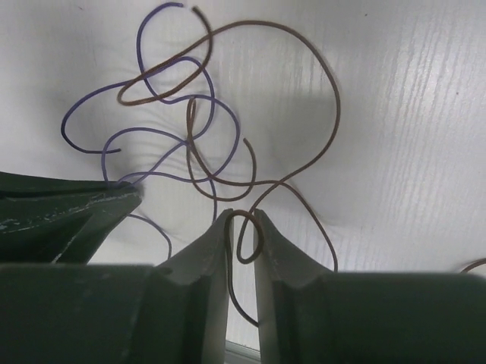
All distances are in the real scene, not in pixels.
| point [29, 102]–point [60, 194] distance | 11.0 centimetres |
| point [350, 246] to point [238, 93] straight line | 11.0 centimetres |
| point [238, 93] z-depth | 16.7 centimetres |
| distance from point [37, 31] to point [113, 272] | 22.6 centimetres |
